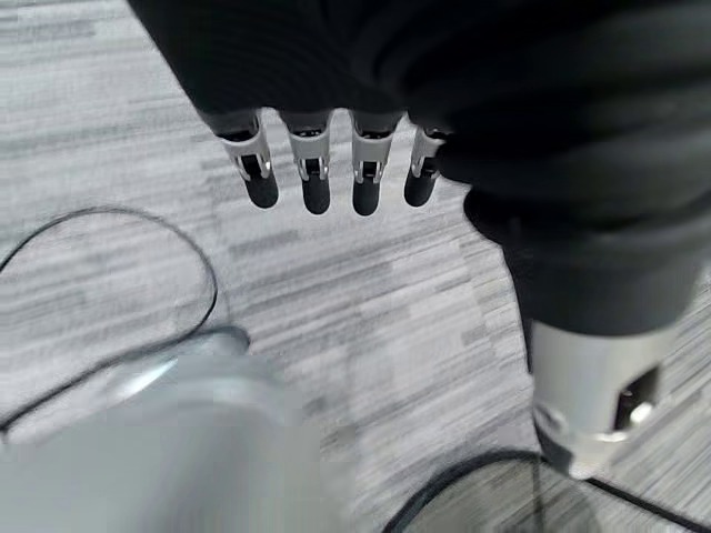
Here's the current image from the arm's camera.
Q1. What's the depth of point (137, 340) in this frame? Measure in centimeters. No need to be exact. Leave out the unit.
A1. 55

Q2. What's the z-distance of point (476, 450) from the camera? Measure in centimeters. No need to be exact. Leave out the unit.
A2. 72

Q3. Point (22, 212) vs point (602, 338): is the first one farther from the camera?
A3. yes

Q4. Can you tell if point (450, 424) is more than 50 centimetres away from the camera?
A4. yes

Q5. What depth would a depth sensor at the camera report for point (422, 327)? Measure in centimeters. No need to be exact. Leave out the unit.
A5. 70

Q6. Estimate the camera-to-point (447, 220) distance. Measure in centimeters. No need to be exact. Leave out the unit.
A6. 72

